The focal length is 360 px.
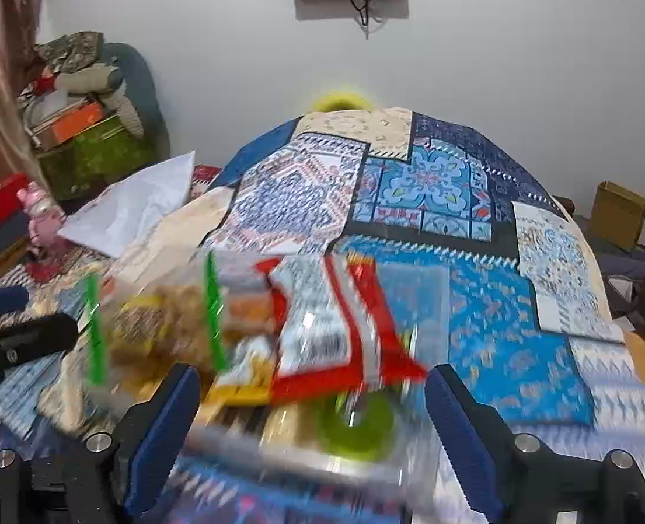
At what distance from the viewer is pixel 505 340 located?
0.937 ft

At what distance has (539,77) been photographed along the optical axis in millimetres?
992

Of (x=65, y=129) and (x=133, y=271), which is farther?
(x=65, y=129)

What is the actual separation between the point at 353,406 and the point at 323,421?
0.020 m

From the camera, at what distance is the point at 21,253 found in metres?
0.839

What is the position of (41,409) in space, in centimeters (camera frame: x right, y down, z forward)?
(-27.2, 14.0, 25.0)

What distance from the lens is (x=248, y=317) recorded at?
0.251 m

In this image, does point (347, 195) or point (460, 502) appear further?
point (347, 195)

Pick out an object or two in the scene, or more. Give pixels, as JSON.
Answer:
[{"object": "cardboard box", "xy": [619, 214]}]

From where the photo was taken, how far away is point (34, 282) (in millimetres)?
691

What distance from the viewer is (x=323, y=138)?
0.550 meters

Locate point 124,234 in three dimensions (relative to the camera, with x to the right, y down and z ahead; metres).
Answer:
(-0.505, -0.076, 0.826)

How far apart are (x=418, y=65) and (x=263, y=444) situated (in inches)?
51.08

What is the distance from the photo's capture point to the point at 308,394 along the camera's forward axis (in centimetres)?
17.5

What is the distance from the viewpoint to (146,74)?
1.364 meters

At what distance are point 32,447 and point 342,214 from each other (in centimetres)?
46.0

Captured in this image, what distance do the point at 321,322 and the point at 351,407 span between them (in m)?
0.049

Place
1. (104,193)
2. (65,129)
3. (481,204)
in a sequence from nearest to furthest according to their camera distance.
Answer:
1. (481,204)
2. (104,193)
3. (65,129)
